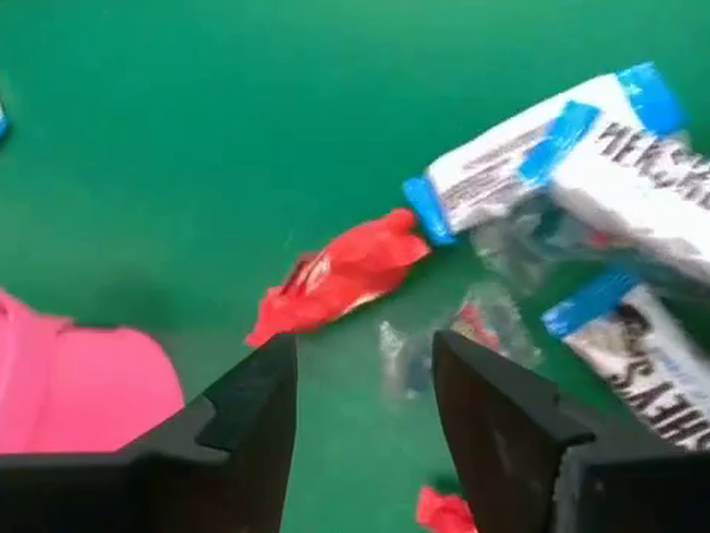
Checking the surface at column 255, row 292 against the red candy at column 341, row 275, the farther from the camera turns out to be the surface at column 255, row 292.
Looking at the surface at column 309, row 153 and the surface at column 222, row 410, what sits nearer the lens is the surface at column 222, row 410.
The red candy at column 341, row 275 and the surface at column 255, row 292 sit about 6.3 cm from each other.
